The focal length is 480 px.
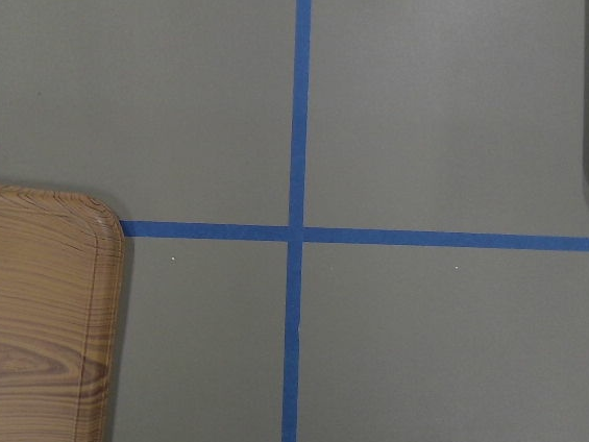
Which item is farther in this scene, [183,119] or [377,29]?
[377,29]

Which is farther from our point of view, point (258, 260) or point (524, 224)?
point (524, 224)

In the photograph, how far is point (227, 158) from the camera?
1.035 ft

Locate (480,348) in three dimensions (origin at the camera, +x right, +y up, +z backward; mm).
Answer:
(128, -88, -333)

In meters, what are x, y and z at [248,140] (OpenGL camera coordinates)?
(-0.030, 0.053, -0.318)

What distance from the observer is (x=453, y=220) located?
1.101 ft

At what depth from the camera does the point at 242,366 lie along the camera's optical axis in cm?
30.9

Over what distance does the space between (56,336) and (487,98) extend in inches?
12.67

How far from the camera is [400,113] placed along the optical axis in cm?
33.4

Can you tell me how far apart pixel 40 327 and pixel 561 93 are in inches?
14.99

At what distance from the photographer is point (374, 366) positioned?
32.2 cm

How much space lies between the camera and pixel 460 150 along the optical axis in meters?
0.339

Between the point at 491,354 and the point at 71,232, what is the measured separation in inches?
11.26

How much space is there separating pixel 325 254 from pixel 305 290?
2.7cm

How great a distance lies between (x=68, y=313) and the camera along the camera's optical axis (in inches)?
11.24

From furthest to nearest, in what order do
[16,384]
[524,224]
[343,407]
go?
[524,224]
[343,407]
[16,384]

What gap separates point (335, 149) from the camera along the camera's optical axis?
32.6 cm

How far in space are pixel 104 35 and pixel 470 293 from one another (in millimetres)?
295

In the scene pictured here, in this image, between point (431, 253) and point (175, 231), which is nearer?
point (175, 231)

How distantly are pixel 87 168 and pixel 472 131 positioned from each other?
258 millimetres

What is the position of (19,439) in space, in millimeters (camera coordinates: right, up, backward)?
(-163, -129, -279)

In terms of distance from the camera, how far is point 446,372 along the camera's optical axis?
12.94 inches

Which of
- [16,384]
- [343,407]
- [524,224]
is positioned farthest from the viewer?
[524,224]
